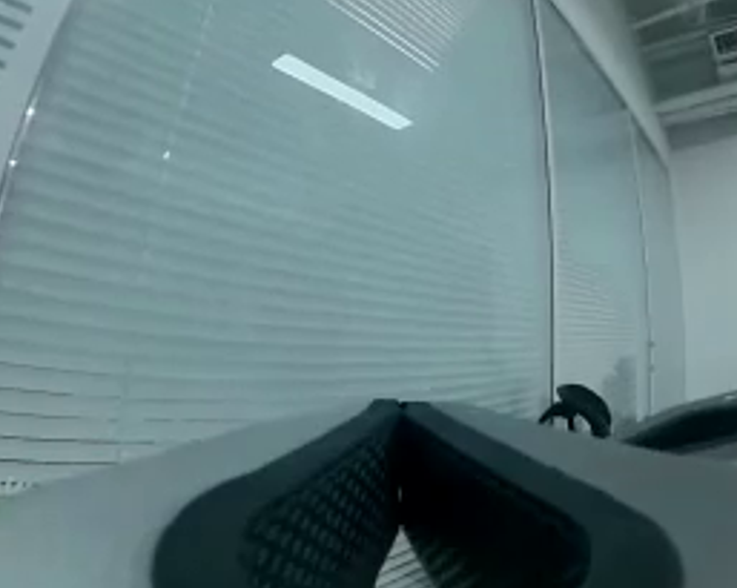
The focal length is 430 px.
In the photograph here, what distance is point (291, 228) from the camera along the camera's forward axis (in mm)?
553

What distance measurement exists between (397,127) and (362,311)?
31.3cm

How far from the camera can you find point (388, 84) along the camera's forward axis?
672 millimetres

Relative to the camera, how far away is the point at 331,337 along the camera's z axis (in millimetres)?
593

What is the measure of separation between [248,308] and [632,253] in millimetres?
1647

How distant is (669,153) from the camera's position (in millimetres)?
2593

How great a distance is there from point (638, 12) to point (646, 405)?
2607 millimetres

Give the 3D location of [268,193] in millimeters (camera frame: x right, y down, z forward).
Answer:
(-128, -124, 529)

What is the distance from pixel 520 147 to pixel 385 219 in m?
0.518

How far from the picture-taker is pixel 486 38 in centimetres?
90.1

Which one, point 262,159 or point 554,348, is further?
point 554,348

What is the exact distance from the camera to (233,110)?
19.32 inches

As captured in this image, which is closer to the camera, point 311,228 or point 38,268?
point 38,268

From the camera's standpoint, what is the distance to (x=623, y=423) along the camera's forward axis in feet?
4.633

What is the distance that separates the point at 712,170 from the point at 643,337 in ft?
5.714

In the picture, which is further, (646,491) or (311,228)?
(311,228)

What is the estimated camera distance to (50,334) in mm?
365

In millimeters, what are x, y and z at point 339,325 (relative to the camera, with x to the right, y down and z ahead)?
(-39, 44, 603)

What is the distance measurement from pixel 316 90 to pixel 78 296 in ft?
1.352

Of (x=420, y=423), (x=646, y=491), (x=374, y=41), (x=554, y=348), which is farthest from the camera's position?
(x=554, y=348)

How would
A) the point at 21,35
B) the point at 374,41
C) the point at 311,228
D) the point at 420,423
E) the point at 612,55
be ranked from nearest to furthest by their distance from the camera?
the point at 420,423 → the point at 21,35 → the point at 311,228 → the point at 374,41 → the point at 612,55

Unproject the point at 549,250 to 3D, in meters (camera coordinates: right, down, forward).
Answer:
(0.455, -0.098, 1.038)

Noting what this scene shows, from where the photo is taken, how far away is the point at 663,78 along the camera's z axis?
8.240ft
